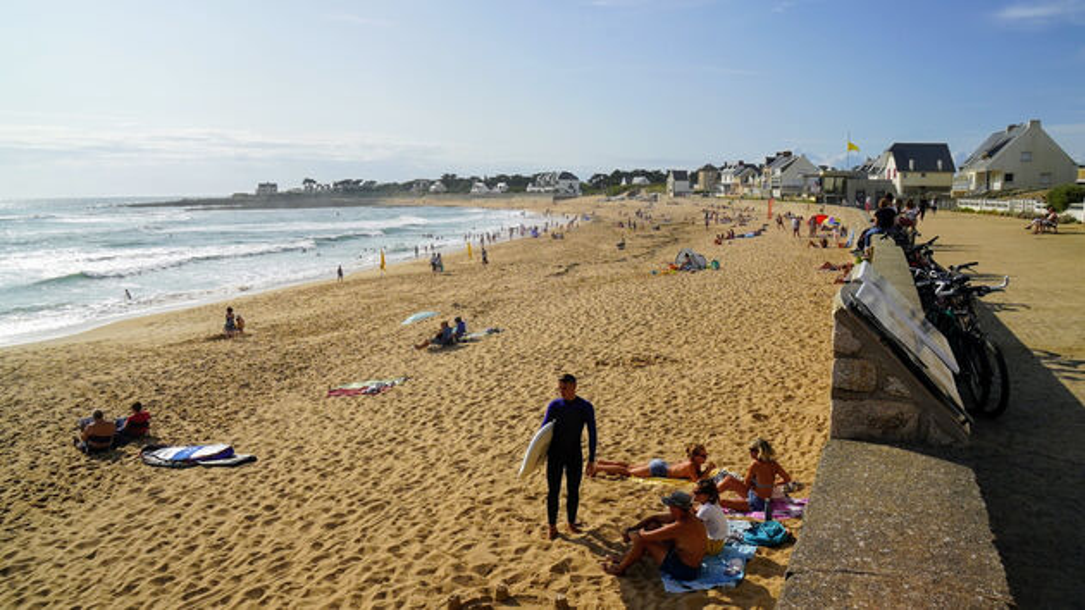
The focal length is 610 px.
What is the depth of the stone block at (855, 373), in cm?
417.6
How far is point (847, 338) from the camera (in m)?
4.18
